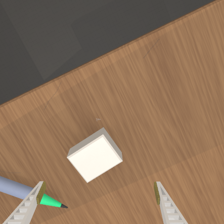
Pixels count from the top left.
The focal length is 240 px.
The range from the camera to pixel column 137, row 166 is 247mm.
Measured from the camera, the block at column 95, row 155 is 219mm away.
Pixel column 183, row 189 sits 255mm from the camera.
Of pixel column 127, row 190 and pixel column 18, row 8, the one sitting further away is pixel column 18, row 8.
